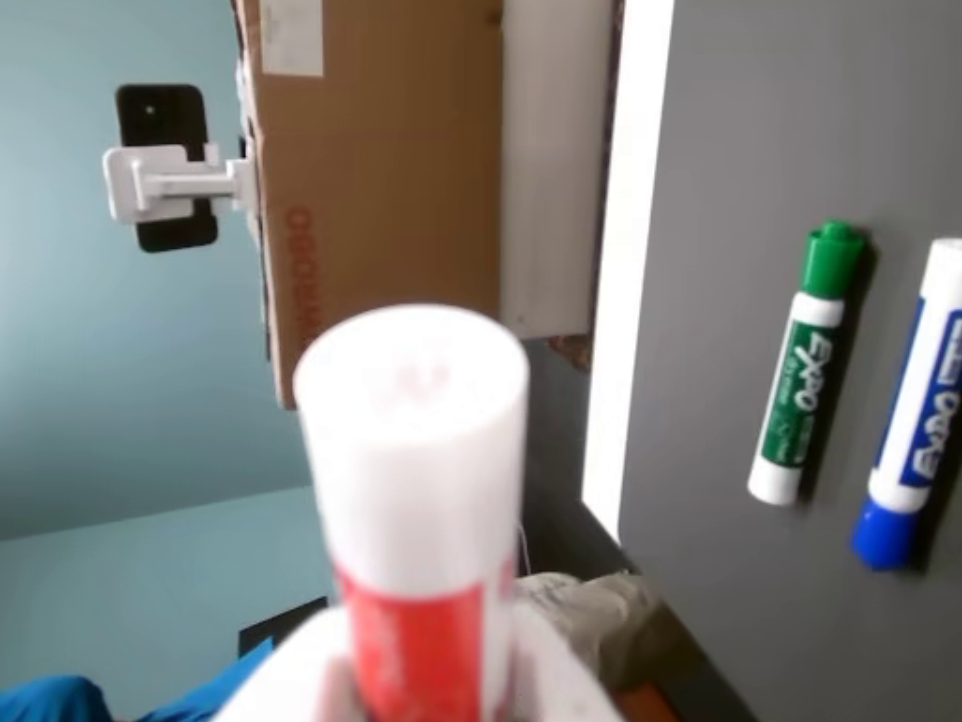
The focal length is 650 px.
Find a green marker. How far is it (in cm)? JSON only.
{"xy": [833, 244], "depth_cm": 23.6}
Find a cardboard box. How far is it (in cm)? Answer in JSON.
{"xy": [370, 55], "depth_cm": 59.8}
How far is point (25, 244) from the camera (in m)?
2.329
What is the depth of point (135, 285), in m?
2.489
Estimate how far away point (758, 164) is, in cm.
28.7
